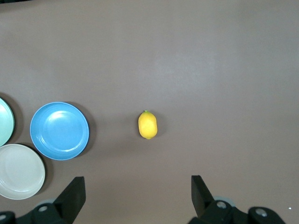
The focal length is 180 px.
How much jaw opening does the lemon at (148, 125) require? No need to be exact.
6 cm

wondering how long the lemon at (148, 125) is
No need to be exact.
9 cm

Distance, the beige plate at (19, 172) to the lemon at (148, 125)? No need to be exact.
50 cm

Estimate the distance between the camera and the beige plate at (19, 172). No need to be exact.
64 cm

